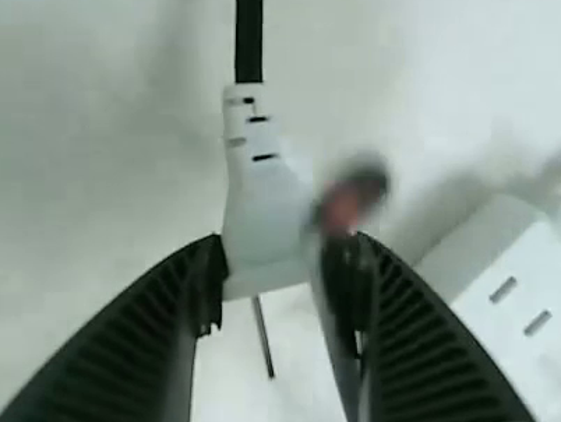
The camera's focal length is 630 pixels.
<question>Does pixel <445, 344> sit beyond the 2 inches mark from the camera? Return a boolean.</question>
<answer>True</answer>
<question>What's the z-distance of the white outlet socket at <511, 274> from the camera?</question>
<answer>5.0 inches or so.</answer>
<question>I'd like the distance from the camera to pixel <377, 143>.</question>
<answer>The depth is 5.4 inches.</answer>
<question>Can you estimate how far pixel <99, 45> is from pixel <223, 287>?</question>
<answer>Somewhere around 2.1 inches.</answer>
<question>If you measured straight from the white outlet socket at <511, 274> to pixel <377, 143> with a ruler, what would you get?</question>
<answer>That's roughly 1.5 inches.</answer>
